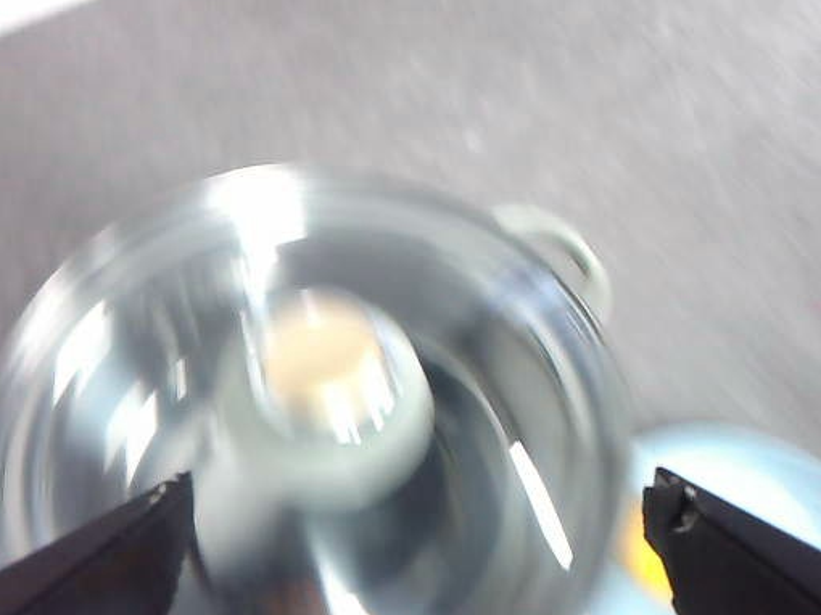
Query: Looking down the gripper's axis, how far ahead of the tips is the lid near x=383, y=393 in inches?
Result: about 4.0 inches
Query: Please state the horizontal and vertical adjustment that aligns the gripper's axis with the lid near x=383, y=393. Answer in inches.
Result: 0.5 inches to the left, 1.0 inches down
